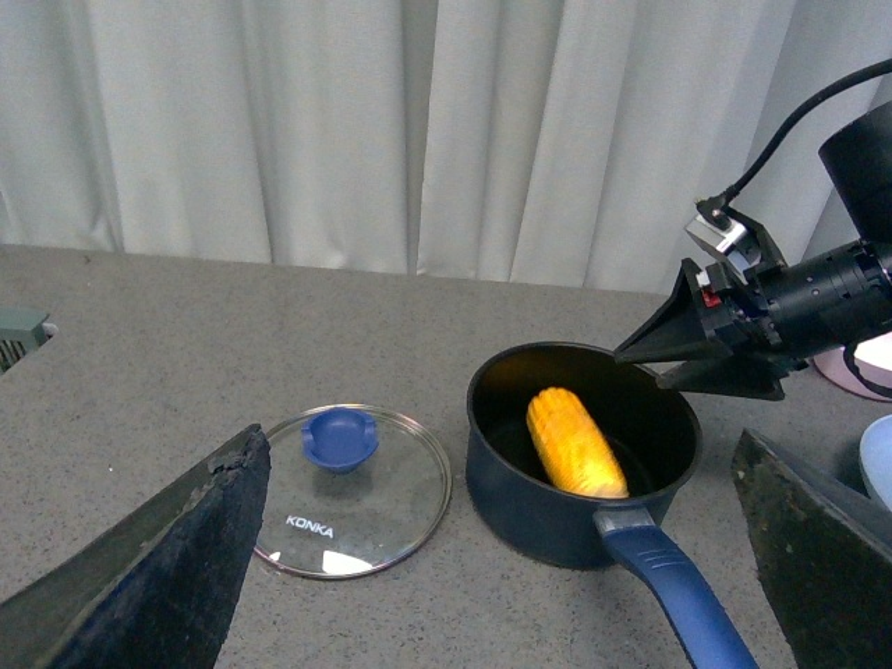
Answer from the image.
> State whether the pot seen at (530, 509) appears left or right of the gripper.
right
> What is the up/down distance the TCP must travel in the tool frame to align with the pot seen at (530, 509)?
20.7 centimetres down
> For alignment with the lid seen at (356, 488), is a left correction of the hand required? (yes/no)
yes
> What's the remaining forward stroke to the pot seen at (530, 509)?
around 18.1 centimetres
